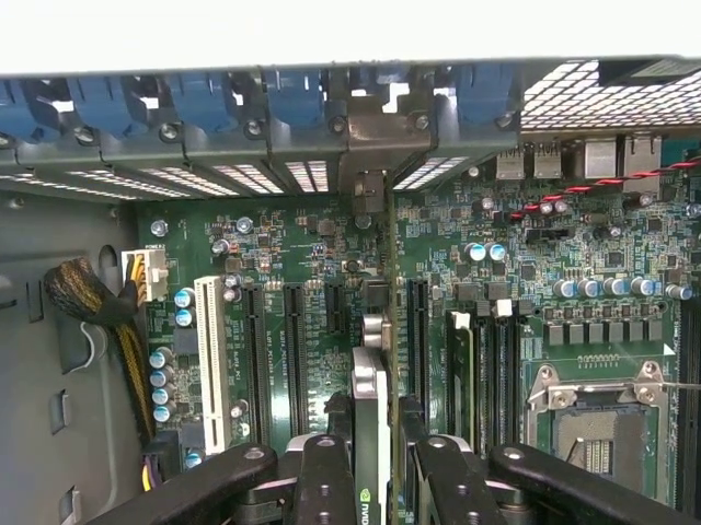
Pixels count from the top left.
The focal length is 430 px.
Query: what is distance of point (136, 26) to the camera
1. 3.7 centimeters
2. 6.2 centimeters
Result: 2. 6.2 centimeters
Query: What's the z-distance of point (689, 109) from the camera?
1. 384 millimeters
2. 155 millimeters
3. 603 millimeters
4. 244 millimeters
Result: 2. 155 millimeters
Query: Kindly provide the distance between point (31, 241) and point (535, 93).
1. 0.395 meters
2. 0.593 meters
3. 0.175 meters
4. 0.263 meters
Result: 3. 0.175 meters
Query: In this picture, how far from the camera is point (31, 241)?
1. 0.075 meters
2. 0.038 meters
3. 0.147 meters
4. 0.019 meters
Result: 3. 0.147 meters
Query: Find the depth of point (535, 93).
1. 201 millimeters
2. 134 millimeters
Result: 2. 134 millimeters
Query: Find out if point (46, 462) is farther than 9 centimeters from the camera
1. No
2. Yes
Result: 2. Yes
